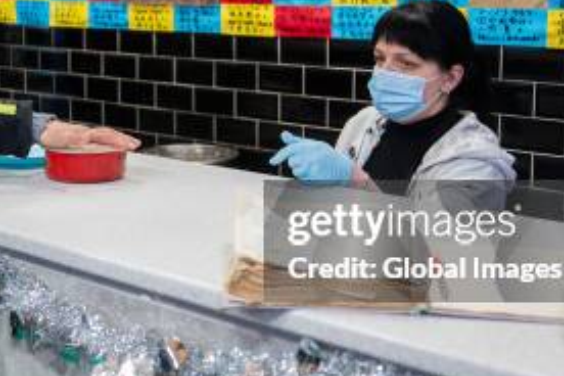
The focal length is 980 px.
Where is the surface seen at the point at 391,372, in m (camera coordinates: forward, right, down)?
(1.28, 0.13, 0.23)

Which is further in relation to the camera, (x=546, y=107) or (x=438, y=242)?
(x=546, y=107)

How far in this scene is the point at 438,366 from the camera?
4.03ft

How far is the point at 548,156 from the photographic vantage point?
3.27 meters

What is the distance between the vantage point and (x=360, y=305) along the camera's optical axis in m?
1.36

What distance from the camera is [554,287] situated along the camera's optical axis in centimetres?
136

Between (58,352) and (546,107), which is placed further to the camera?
(546,107)

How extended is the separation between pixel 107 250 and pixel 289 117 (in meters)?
2.27

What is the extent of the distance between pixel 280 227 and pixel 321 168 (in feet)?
1.80

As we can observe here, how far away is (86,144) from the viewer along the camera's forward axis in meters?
2.24

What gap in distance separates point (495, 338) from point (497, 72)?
2159 mm

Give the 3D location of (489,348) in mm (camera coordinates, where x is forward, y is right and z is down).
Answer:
(1236, 244, 189)

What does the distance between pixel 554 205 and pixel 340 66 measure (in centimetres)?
90

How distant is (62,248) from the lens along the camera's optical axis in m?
1.67

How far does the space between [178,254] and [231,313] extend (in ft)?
0.72

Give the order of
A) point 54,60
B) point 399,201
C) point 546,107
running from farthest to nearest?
point 54,60
point 546,107
point 399,201

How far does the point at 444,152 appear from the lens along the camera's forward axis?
7.51ft

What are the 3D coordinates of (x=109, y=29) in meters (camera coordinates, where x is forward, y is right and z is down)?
(4.40, -0.79, -0.72)

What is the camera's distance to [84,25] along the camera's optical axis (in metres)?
4.49

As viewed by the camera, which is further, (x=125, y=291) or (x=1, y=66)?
(x=1, y=66)

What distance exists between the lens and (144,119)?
436 cm

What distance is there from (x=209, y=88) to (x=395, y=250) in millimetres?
2819

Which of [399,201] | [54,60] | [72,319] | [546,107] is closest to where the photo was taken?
[399,201]
